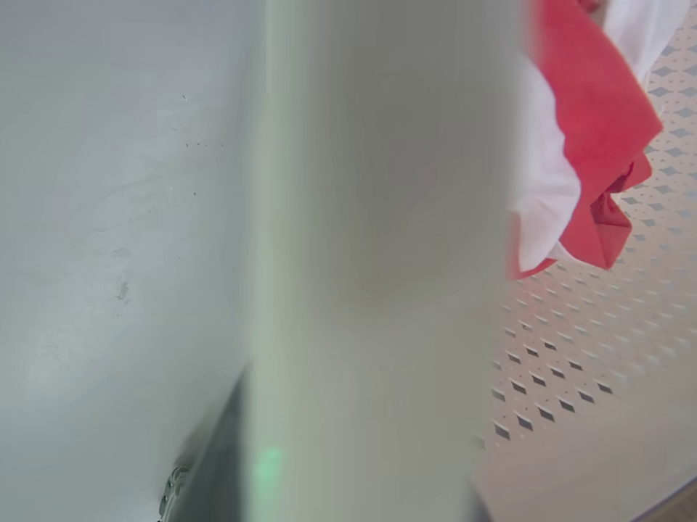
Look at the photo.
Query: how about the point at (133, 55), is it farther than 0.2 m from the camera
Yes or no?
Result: Yes
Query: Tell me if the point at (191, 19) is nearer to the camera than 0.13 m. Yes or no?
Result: No
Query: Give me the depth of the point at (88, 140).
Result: 0.315 m
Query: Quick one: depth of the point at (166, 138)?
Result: 0.331 m
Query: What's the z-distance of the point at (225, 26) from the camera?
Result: 0.309 m
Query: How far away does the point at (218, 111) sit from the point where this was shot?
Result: 0.333 m
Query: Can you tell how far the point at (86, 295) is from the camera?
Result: 0.358 m
